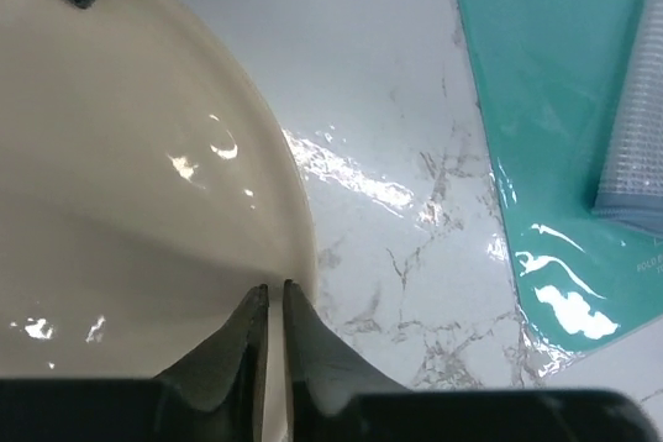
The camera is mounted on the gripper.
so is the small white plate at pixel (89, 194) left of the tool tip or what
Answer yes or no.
yes
